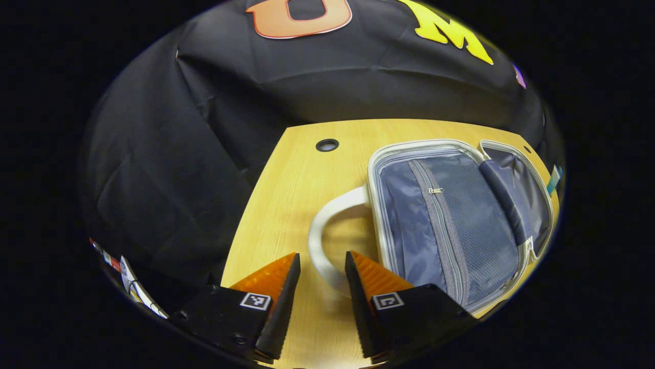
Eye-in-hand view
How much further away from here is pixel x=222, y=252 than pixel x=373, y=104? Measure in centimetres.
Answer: Roughly 10.6 cm.
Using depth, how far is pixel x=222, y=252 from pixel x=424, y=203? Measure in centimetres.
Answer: Around 64.5 cm.
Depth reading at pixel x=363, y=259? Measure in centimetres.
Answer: About 12.3 cm from the camera.
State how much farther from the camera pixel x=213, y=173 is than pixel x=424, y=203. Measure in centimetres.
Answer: 26.4 cm farther.
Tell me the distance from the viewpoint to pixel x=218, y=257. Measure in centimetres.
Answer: Looks like 46.2 cm.
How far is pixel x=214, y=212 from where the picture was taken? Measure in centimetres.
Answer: Estimated at 45.0 cm.
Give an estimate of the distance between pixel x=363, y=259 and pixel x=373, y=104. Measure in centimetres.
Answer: The distance is about 42.1 cm.
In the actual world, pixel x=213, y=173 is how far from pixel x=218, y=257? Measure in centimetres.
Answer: About 34.8 cm, straight-line.
